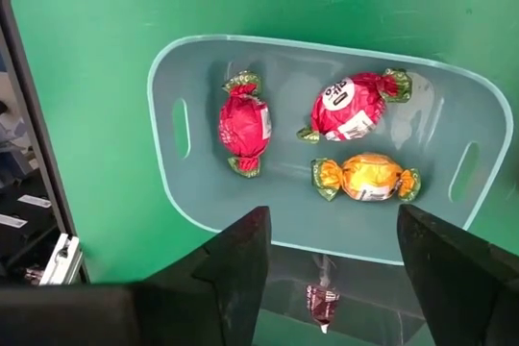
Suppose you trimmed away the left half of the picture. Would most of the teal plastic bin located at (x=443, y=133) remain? yes
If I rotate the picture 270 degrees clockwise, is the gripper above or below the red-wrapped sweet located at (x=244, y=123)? above
